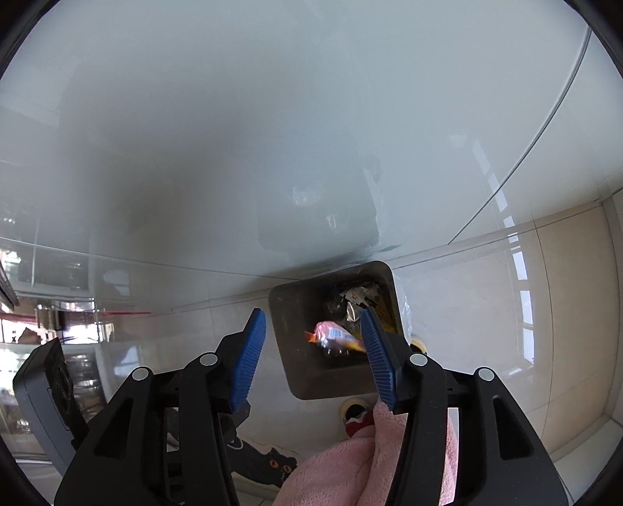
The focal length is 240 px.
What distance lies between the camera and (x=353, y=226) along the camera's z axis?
24.2 centimetres

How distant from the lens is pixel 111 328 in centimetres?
101.4

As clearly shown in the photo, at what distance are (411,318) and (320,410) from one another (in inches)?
16.29

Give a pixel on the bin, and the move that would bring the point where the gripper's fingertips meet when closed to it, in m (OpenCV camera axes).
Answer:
(304, 350), offset (-0.014, 0.142, 0.300)

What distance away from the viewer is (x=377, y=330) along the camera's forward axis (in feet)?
0.315

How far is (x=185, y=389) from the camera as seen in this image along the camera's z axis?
0.184ft

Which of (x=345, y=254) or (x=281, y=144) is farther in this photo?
(x=345, y=254)

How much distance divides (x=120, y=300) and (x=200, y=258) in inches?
16.57

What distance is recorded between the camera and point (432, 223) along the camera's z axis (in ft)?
0.955

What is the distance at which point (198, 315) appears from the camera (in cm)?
88.1

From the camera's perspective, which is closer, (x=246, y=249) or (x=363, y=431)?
(x=246, y=249)

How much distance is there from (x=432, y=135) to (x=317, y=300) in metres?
0.437

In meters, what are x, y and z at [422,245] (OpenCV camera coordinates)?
(0.228, -0.021, 0.455)

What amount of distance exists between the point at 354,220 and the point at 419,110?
14.4 centimetres

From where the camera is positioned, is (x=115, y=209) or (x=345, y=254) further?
(x=345, y=254)

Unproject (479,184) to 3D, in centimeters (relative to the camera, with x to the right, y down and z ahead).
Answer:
(15.4, -6.6, 17.3)

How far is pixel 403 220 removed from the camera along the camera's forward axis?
251mm

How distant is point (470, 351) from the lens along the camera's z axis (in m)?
0.515

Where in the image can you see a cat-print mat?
(269, 463)
